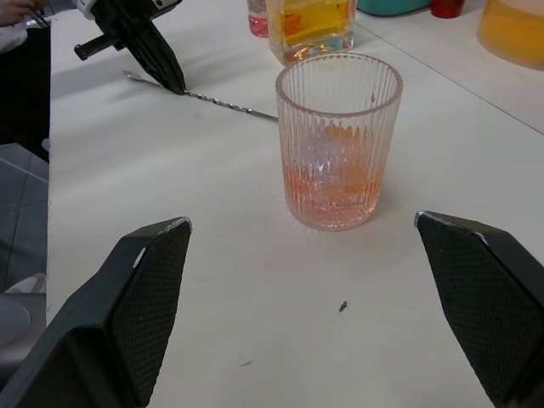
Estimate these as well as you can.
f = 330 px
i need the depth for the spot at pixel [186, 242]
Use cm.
9.8
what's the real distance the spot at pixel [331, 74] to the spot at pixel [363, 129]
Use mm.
62
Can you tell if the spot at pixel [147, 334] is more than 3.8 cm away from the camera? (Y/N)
Y.
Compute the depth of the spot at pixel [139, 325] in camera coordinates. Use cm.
6.7
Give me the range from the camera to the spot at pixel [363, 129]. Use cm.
16.8
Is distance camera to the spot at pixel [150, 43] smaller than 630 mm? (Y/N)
Y.
